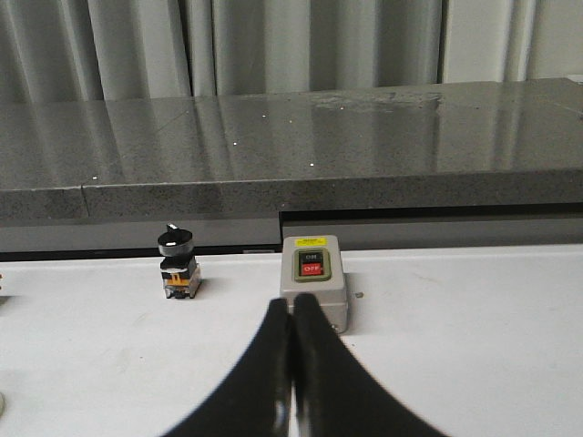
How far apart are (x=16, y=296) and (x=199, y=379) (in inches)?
10.15

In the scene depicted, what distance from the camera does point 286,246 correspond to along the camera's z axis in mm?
460

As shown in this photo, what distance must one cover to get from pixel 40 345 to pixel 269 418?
0.42m

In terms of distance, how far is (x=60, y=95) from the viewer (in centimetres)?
112.5

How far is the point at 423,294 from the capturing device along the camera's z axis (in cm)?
45.4

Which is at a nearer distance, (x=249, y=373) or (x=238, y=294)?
(x=249, y=373)

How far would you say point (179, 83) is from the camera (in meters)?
1.06

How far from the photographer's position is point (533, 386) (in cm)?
33.8

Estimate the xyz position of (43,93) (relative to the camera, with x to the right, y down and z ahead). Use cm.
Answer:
(-60.0, -28.1, 110.8)

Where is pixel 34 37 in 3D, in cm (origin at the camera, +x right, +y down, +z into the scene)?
(-59.2, -39.6, 105.4)

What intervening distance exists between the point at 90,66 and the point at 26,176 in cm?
60.7

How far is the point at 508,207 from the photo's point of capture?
517 millimetres

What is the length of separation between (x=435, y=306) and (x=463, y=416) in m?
0.13

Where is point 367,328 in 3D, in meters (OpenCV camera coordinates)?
(0.072, 0.110, 0.410)

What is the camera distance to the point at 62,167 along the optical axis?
59.0cm

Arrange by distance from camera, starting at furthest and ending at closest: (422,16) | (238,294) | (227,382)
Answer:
(422,16), (238,294), (227,382)

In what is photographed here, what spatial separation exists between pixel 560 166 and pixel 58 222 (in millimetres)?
581

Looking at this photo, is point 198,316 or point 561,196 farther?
point 561,196

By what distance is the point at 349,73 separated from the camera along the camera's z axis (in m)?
1.09

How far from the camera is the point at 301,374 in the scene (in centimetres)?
8.7

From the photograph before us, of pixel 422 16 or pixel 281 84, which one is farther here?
pixel 281 84

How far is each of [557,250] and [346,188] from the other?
0.25 m

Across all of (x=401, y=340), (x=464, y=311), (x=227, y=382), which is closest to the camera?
(x=227, y=382)
